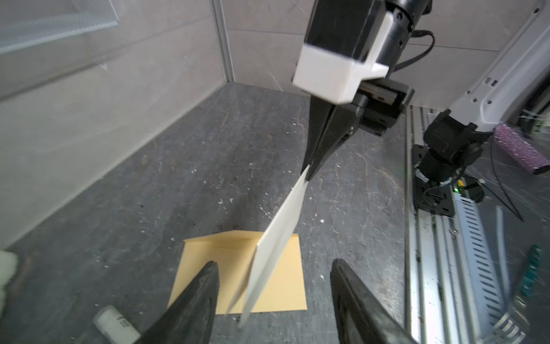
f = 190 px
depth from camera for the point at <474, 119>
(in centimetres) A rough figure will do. 32 cm
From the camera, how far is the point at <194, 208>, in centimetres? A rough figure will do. 43 cm
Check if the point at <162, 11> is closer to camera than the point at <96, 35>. No
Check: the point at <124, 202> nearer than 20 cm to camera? No
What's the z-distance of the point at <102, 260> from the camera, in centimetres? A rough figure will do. 36 cm
